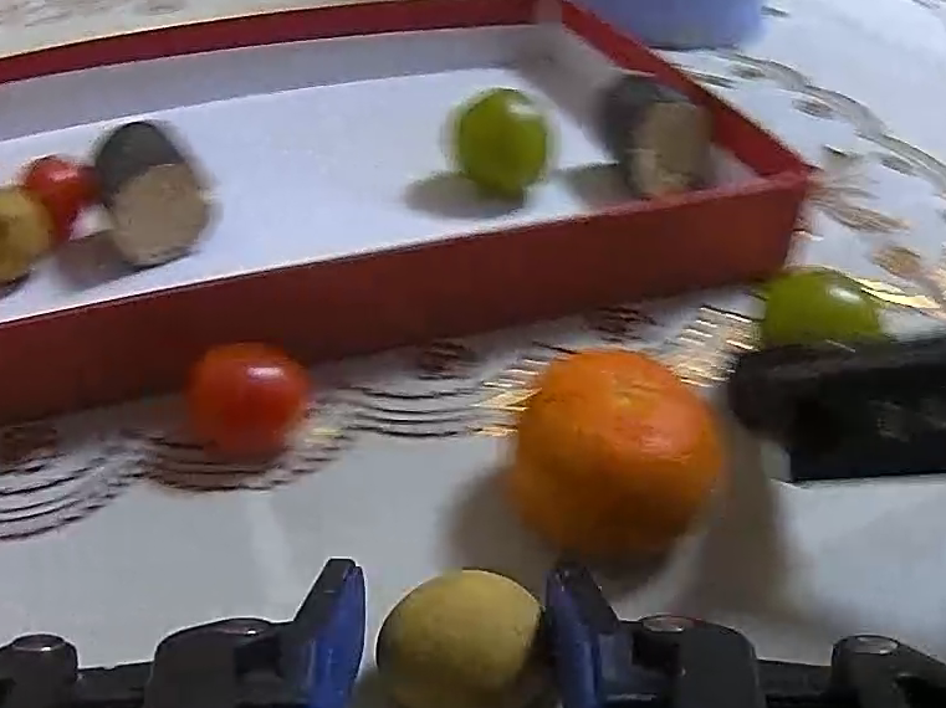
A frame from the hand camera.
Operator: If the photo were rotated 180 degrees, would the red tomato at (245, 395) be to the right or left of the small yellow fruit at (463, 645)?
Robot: Right.
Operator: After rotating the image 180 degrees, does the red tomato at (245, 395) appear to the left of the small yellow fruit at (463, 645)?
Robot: No.
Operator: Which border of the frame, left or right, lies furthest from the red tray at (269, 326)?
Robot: Right.
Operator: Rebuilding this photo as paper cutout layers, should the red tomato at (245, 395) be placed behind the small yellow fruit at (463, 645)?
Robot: Yes.
